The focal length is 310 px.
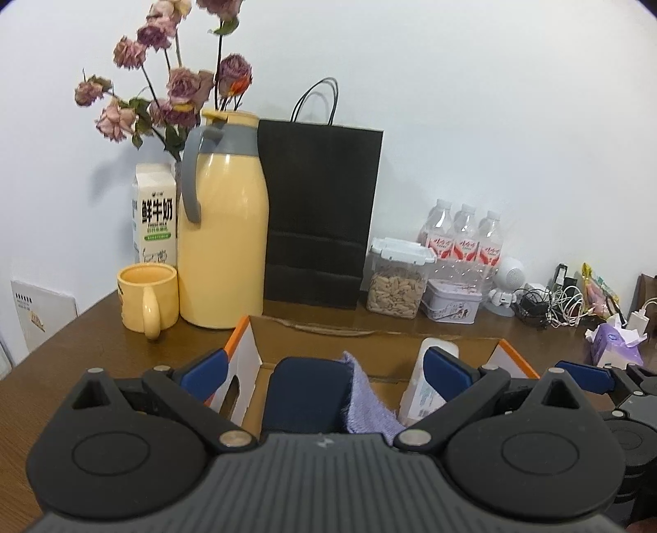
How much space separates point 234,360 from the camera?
270 mm

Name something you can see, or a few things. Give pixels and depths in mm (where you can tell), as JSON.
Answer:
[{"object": "open cardboard box", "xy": [349, 349]}, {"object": "milk carton", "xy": [154, 213], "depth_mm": 453}, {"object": "yellow mug", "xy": [148, 297], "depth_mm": 341}, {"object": "yellow thermos jug", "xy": [224, 230], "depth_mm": 386}, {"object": "black paper bag", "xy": [320, 213], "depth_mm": 519}, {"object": "dark blue case", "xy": [306, 394], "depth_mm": 216}]

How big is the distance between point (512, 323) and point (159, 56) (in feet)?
3.330

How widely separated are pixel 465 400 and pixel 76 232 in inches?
36.59

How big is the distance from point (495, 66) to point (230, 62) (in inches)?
22.63

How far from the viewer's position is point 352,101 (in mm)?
553

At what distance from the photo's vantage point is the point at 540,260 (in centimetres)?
65.0

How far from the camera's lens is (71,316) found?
2.317 ft

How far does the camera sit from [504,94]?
528 millimetres

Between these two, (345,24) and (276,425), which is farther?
(345,24)

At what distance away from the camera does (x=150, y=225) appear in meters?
0.454

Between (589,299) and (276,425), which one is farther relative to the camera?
(589,299)

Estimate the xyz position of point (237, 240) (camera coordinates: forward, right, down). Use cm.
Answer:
(40.1, -12.0, -4.6)

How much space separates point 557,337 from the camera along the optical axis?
0.526 m

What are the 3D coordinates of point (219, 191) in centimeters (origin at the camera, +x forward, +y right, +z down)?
(37.0, -13.8, -10.7)

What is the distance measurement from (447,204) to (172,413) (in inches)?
24.52

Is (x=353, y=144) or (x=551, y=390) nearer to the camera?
(x=551, y=390)

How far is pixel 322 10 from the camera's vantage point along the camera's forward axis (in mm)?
480
